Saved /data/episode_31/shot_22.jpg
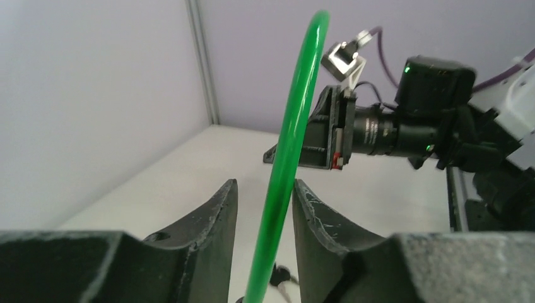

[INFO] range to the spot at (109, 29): 0.605 m.
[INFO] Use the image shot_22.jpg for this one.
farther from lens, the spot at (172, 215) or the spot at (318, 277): The spot at (172, 215).
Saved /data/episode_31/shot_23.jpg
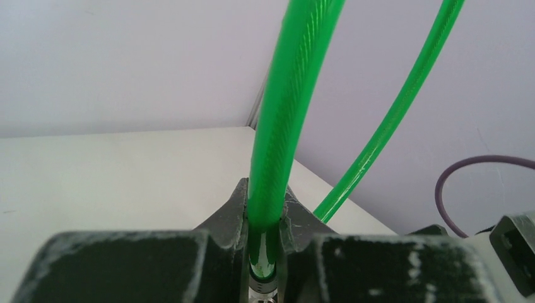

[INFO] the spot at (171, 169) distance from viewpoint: 0.555 m.
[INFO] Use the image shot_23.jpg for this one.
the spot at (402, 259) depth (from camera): 0.033 m.
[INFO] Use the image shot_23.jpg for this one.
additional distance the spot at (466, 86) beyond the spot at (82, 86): 0.115 m.
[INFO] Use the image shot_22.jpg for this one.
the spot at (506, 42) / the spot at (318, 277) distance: 0.731 m.
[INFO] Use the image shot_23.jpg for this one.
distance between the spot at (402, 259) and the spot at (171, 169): 0.566 m.
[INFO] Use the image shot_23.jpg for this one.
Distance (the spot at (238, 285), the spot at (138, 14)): 0.589 m.
